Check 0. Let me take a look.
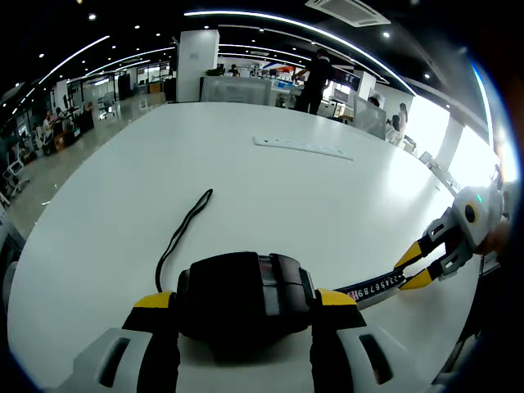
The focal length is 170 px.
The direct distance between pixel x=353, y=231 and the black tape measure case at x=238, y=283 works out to 0.215 meters.
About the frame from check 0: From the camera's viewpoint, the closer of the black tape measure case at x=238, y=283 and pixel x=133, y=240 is the black tape measure case at x=238, y=283.
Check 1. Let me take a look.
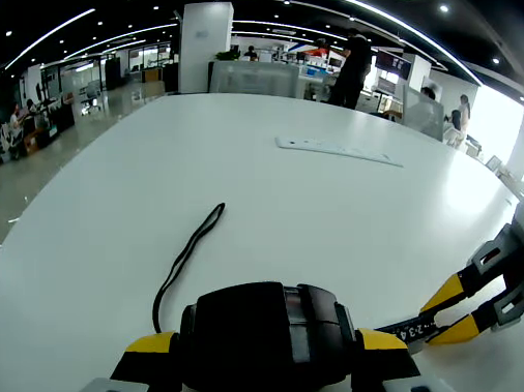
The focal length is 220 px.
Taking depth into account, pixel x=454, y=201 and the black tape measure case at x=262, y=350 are 0.523 meters apart.
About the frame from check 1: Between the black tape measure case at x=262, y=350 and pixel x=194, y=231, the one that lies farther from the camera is pixel x=194, y=231.
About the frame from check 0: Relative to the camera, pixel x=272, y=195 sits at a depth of 0.255 meters.
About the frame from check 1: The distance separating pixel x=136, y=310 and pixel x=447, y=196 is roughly 0.580 meters.
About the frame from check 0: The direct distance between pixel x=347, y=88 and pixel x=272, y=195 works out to 4.374 meters.
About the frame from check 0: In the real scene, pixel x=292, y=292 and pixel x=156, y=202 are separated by 0.211 meters, point to point.
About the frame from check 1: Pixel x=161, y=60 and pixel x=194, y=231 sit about 6.061 meters from each other.
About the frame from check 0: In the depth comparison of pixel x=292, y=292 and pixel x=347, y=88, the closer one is pixel x=292, y=292.
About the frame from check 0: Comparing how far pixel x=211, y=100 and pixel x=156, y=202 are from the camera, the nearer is pixel x=156, y=202.
